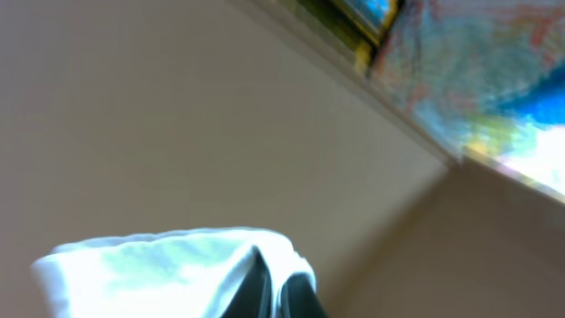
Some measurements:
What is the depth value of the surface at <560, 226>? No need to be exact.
About 0.66 m

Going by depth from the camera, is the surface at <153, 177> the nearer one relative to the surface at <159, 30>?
No

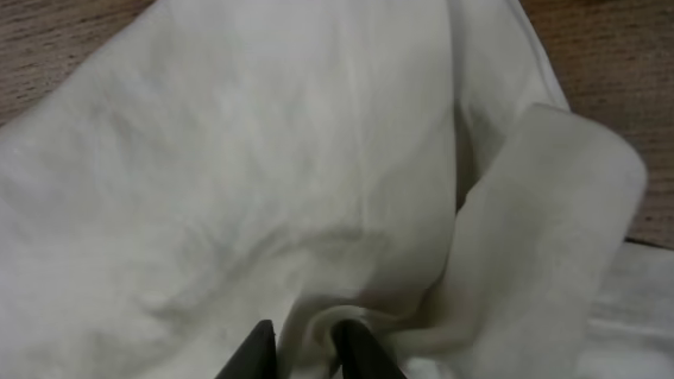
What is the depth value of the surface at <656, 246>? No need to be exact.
About 0.11 m

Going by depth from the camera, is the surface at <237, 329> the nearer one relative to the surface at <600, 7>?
No

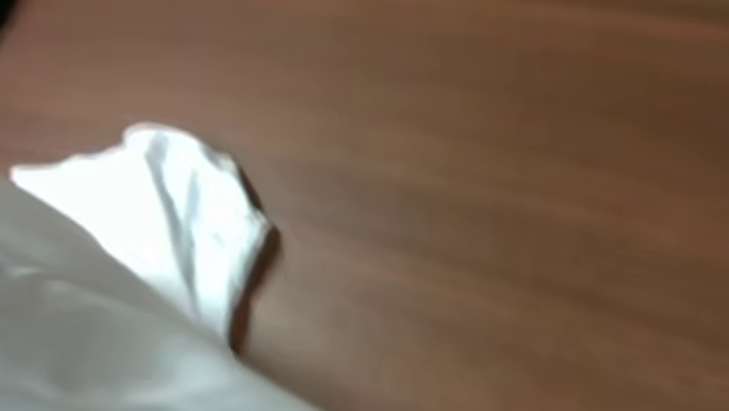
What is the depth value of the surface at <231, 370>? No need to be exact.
About 0.39 m

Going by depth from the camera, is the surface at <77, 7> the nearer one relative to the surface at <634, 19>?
No

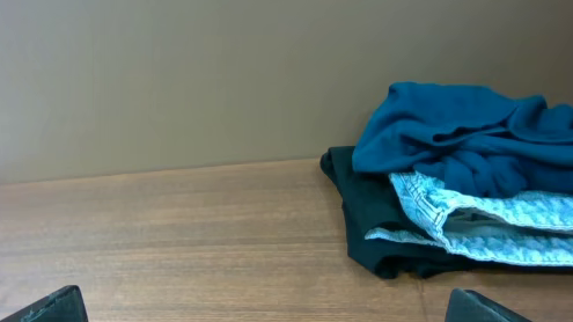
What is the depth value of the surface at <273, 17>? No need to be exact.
About 0.53 m

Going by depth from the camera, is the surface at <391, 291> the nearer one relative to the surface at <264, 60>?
Yes

